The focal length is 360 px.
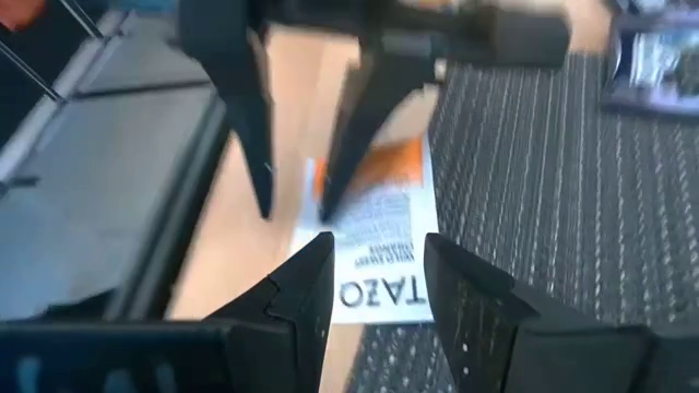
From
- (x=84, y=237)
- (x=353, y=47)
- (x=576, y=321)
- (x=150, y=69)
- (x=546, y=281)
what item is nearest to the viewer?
(x=576, y=321)

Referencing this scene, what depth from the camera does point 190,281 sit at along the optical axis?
0.540 ft

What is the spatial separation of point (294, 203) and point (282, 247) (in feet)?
0.077

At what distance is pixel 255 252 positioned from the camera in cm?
16.5

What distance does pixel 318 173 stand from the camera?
0.182m

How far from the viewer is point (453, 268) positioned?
80 millimetres

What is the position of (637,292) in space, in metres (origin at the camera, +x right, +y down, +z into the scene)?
(0.100, 0.033, 0.122)

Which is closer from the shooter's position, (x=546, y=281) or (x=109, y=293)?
(x=546, y=281)

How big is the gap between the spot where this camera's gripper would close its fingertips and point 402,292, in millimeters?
37

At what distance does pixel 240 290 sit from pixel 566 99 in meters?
0.179

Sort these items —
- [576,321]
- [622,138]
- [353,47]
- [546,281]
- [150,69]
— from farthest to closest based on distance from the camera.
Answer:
1. [150,69]
2. [353,47]
3. [622,138]
4. [546,281]
5. [576,321]

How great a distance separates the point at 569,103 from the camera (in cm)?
17.0

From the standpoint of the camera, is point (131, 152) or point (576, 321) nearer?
point (576, 321)

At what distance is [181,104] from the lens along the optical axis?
157.1 centimetres

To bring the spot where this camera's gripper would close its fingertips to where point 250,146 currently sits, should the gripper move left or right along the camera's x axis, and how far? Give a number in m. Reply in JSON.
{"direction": "left", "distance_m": 0.052}

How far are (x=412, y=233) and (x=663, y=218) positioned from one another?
9.4 centimetres

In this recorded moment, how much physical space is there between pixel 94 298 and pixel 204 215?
0.063 meters

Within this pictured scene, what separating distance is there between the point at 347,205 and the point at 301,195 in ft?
0.083

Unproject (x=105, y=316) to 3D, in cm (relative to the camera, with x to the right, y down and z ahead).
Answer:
(-11.0, 5.5, 16.1)

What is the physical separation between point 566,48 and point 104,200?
1.581 m

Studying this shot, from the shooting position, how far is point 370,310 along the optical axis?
5.43 inches

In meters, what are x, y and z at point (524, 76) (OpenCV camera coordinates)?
(0.093, -0.063, 0.186)

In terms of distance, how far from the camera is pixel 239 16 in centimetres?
12.1

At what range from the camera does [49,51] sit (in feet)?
5.986

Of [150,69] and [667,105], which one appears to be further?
[150,69]

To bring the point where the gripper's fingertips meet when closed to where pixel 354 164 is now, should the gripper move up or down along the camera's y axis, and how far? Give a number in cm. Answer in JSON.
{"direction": "up", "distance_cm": 3.3}

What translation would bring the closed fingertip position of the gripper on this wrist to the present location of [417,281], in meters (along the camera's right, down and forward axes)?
(0.017, 0.015, 0.031)
